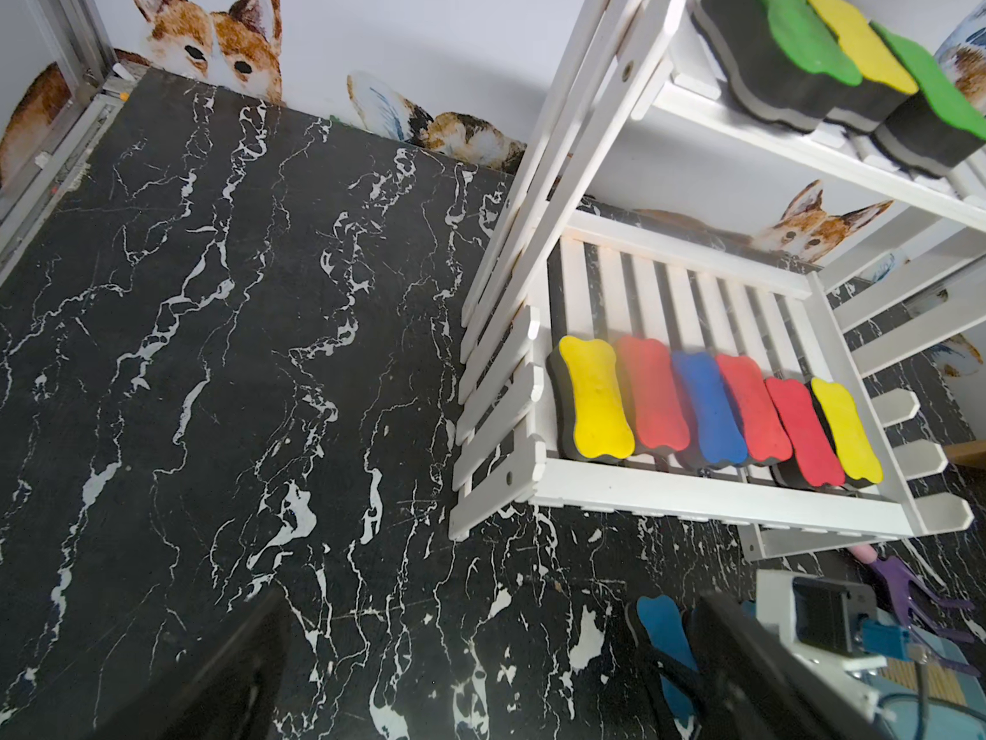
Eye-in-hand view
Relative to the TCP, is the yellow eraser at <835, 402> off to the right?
Yes.

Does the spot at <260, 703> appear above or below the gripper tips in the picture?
Below.

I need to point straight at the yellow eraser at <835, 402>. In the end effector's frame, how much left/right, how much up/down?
24.5 cm to the right / 6.7 cm down.

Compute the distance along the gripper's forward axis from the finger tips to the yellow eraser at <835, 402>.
20.1 cm.

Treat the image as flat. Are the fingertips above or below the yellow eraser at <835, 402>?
Below.

